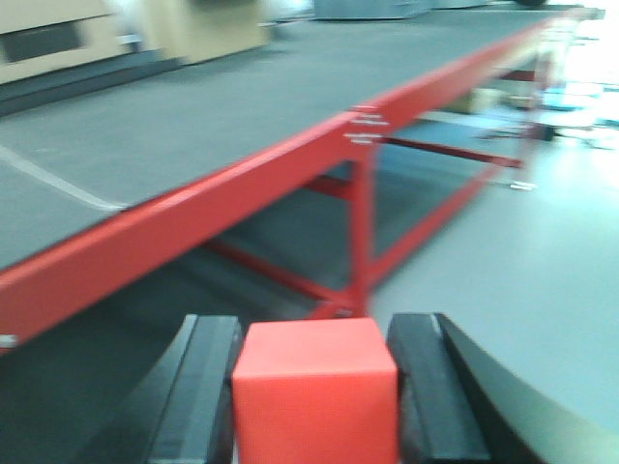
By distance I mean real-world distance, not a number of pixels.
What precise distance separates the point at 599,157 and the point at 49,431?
99.90 inches

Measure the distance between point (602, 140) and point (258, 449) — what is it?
290.7 centimetres

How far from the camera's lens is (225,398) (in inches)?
3.61

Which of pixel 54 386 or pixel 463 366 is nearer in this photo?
pixel 463 366

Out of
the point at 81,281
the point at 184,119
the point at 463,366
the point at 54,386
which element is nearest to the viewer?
the point at 463,366

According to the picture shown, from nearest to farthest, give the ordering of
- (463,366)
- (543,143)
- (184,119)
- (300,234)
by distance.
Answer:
(463,366) < (184,119) < (300,234) < (543,143)

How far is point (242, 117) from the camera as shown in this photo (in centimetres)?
111.2

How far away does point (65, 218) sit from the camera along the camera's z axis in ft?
2.40

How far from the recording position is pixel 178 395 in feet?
0.29

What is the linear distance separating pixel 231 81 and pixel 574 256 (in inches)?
52.25

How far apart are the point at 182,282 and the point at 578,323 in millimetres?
1349

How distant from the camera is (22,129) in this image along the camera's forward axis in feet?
3.88

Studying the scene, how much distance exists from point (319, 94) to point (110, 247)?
0.71m

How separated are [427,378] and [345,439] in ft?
0.08

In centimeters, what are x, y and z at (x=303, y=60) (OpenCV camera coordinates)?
(-2.2, -51.8, 160.6)

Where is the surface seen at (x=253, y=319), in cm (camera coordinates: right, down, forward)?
(-18.6, 34.8, 160.0)

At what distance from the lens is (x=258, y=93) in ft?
4.24

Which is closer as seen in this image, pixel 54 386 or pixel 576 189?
pixel 54 386

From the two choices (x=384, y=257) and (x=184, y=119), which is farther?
(x=384, y=257)

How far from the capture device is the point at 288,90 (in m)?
1.28

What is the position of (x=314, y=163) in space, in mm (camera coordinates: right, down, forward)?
(11, -107, 995)

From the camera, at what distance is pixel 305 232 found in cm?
203.8

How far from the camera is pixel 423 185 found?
2.30 metres
